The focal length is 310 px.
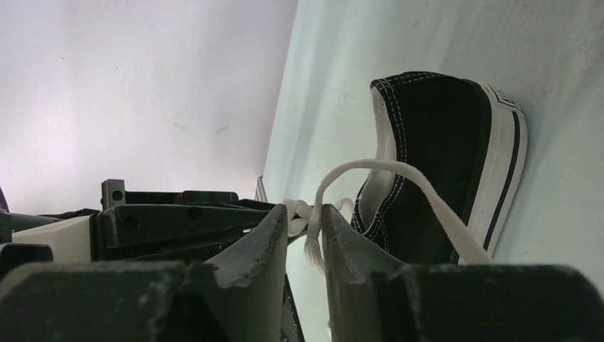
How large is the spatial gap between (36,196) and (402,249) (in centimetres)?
89.5

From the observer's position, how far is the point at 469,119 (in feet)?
0.477

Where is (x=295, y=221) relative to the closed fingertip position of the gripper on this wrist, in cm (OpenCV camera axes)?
(-0.5, 1.1, 3.1)

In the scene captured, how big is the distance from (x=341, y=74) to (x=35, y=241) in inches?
13.07

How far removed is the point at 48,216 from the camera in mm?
211

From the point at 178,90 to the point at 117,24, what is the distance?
0.548 ft

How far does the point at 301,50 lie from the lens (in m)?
0.571

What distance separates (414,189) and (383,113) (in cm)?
4.4

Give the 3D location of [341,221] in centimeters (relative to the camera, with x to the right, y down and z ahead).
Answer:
(1.4, 1.9, 11.4)

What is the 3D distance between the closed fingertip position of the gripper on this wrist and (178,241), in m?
0.074

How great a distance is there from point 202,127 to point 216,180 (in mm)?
152

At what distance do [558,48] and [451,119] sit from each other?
0.189ft

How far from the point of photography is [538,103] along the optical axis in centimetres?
14.8

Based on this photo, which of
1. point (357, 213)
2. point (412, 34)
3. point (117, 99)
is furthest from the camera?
point (117, 99)

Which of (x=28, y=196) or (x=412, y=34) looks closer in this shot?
(x=412, y=34)

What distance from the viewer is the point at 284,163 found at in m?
0.602

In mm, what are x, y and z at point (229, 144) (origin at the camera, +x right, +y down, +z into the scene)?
(-191, -67, 780)

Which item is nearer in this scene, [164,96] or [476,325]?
[476,325]

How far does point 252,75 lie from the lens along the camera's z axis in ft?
2.336

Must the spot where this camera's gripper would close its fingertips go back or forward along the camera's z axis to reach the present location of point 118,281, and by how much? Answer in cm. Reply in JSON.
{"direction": "back", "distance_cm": 11.6}

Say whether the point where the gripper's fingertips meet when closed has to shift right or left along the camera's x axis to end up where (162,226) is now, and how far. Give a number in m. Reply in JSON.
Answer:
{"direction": "left", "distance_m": 0.076}

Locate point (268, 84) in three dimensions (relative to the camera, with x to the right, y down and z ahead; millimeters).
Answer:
(-87, -206, 728)

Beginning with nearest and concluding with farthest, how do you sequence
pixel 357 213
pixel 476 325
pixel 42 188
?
pixel 476 325, pixel 357 213, pixel 42 188

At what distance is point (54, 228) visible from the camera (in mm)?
154

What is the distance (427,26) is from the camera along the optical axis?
23.4 centimetres

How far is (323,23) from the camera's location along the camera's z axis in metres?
0.473
